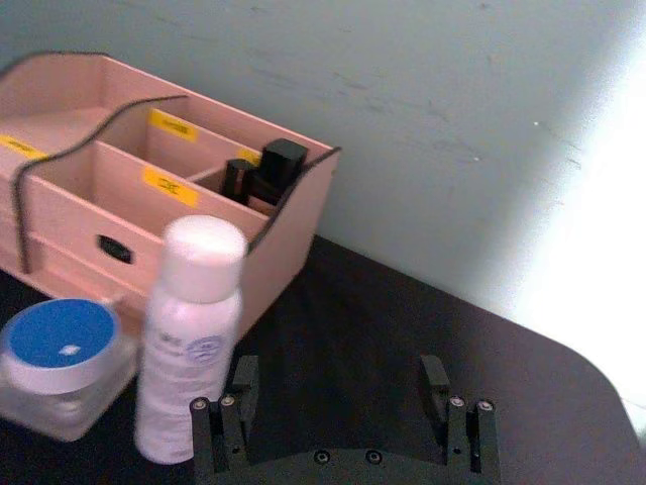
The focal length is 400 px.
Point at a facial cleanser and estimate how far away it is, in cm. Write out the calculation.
Location: (190, 344)
Opposite edges: (144, 332), (234, 349)
Apparent size = √((234 − 144)² + (349 − 332)²) = 92 px
Actual size ≈ 4.3 cm
Distance = focal length × actual size / apparent size = 400 × 4.3 / 92 = 18.7 cm
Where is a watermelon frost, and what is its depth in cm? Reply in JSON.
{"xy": [65, 349], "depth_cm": 20.8}
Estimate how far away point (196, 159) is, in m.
0.356
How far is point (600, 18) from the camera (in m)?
0.340
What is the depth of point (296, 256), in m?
0.380
